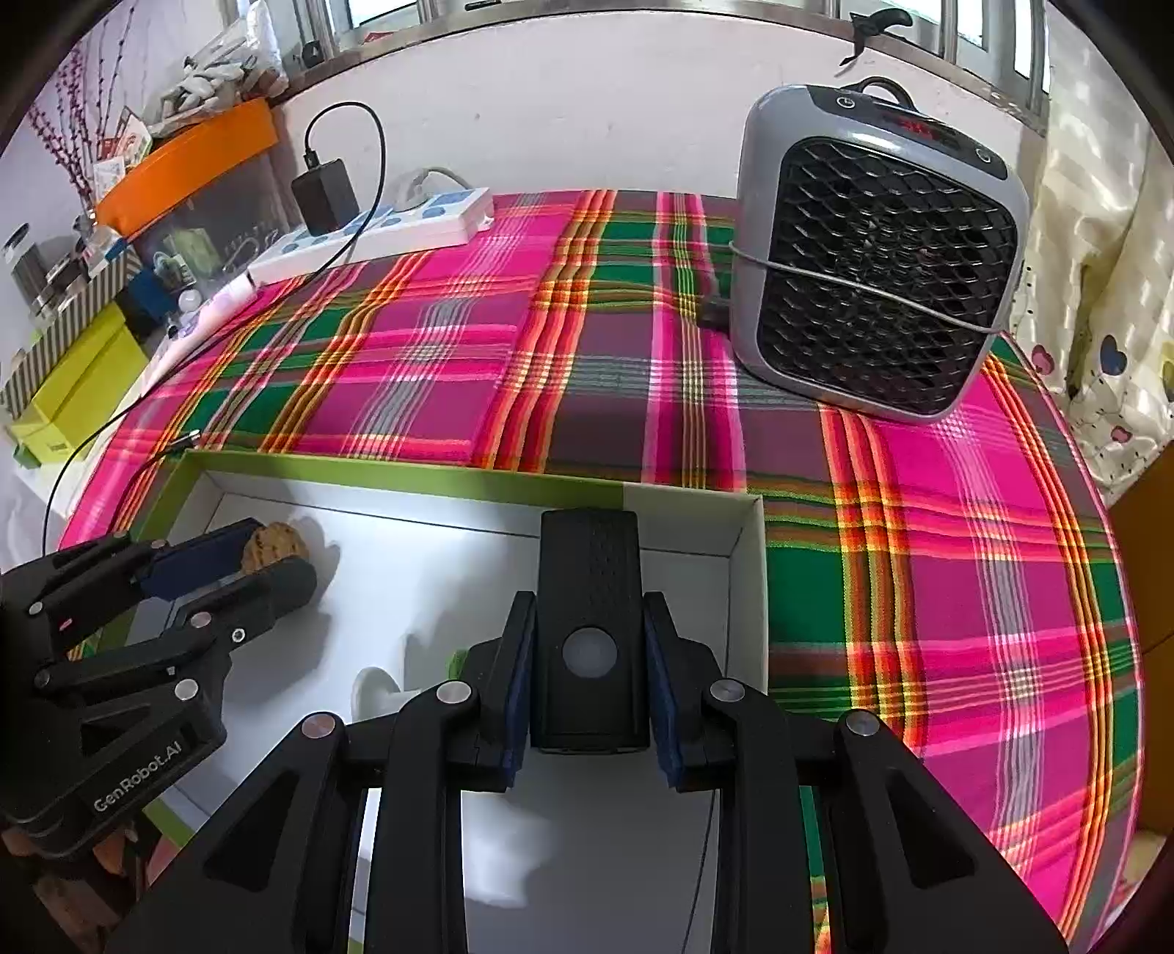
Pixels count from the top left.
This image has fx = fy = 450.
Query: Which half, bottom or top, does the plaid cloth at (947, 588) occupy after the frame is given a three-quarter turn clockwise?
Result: top
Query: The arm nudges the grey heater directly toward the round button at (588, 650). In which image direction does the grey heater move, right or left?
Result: left
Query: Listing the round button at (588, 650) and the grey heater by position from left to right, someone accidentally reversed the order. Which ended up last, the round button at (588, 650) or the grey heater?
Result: the round button
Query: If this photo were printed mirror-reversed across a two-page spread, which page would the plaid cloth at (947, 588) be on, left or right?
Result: left
